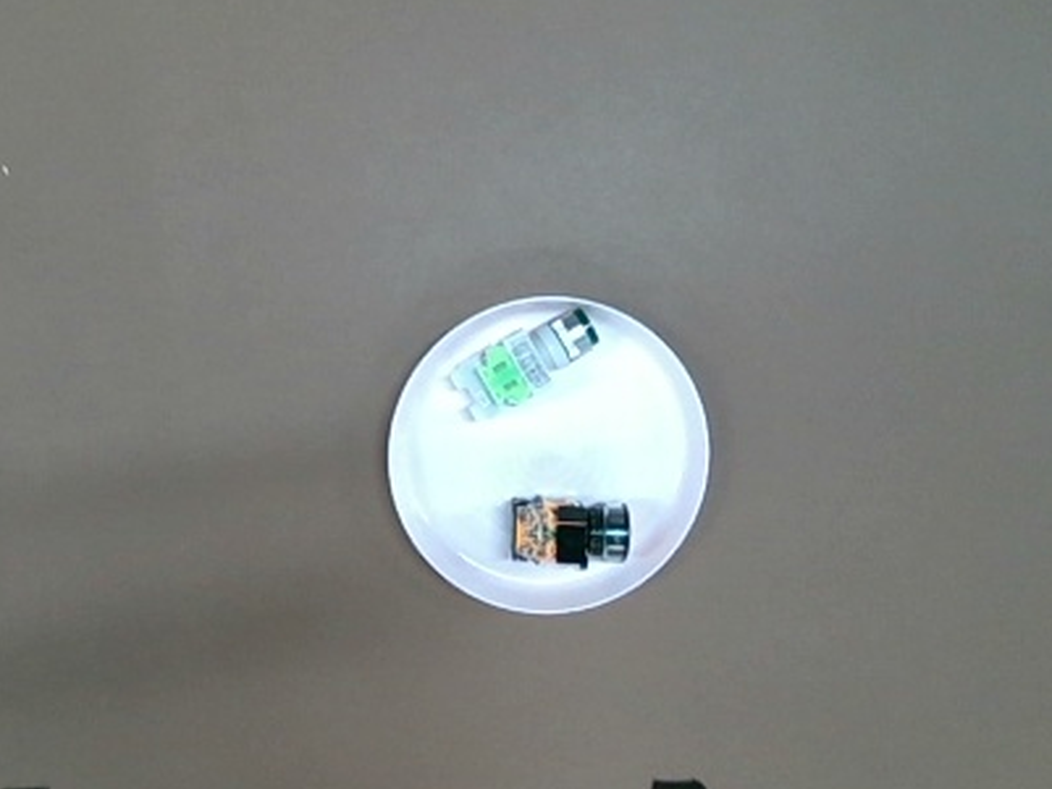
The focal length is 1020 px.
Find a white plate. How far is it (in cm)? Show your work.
Location: (617, 431)
Edges: (389, 454), (707, 454)
Apparent size = 707 - 389 = 318 px
Actual size ≈ 18.4 cm
Distance from the camera = focal length * actual size / apparent size = 1020 * 18.4 / 318 = 59.0 cm
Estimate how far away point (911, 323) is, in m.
0.589
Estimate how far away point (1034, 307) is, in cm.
58.7
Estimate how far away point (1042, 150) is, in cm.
57.6
